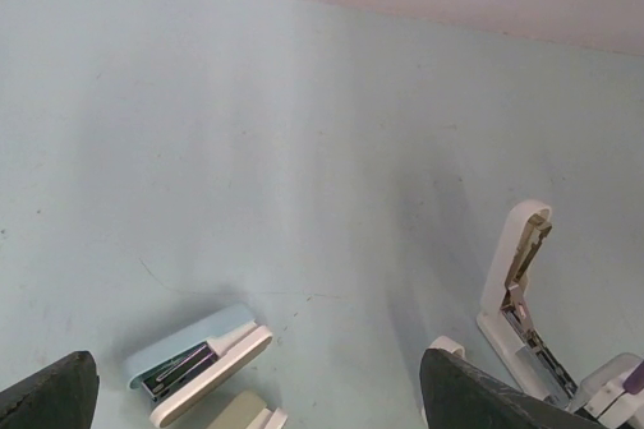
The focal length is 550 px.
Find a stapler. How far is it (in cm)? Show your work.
Position in the image: (182, 367)
Edge pixels: (147, 392), (254, 320)
Size in the image = √((254 − 147)² + (392 − 320)²) = 129 px
Real size ≈ 9.1 cm
Distance = focal length × real size / size in the image = 550 × 9.1 / 129 = 38.8 cm
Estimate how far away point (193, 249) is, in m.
0.451
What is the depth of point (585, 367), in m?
0.459
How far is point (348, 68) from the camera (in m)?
0.588
